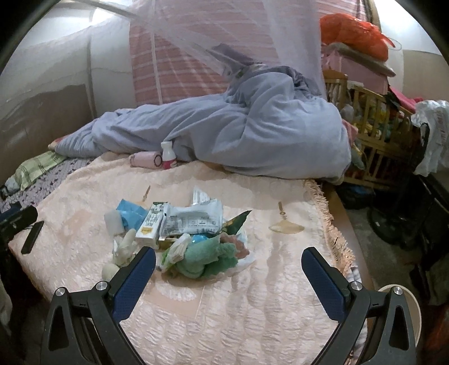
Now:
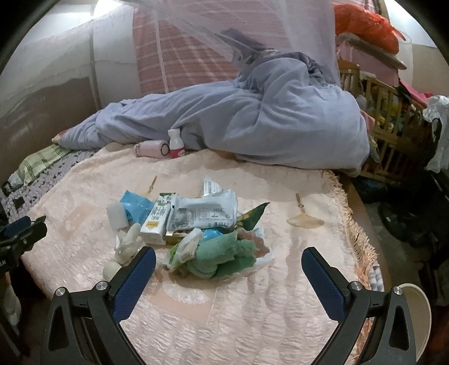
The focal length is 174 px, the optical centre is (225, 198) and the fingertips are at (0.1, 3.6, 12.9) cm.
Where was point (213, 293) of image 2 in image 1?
[201, 291]
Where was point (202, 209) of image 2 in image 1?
[190, 217]
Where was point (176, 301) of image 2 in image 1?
[167, 298]
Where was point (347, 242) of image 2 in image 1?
[326, 245]
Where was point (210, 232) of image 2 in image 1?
[197, 237]
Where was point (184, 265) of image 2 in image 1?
[175, 266]
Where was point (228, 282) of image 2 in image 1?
[214, 281]
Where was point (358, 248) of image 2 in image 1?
[336, 251]
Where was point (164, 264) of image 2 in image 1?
[157, 265]
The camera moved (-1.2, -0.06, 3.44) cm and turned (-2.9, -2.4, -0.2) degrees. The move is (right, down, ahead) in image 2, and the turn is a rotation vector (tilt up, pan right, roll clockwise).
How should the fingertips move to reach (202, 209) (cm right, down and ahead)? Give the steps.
Same point in image 1: (190, 217)
Lens distortion: small
Corrected for the turn = (190, 217) rotated by (2.9, 2.4, 0.2) degrees = (198, 208)
Shift in x = 198 − 202 = -4 px, too small to triangulate
Estimated depth ≈ 29.5 cm
Right of the camera ≈ -4.1 cm
Down from the camera ≈ 1.9 cm
Offset = (right, down, depth) − fingertips = (-4.1, 1.9, 29.5) − (0.1, 3.6, 12.9) = (-4.2, -1.7, 16.6) cm
Between the fingers? no
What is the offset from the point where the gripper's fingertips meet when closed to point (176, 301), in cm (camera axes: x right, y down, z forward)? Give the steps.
Same point in image 1: (167, 298)
Lens distortion: too large to triangulate
Estimated depth ≈ 21.4 cm
Right of the camera ≈ -7.3 cm
Down from the camera ≈ 15.0 cm
Offset = (right, down, depth) − fingertips = (-7.3, 15.0, 21.4) − (0.1, 3.6, 12.9) = (-7.4, 11.4, 8.5) cm
Between the fingers? no
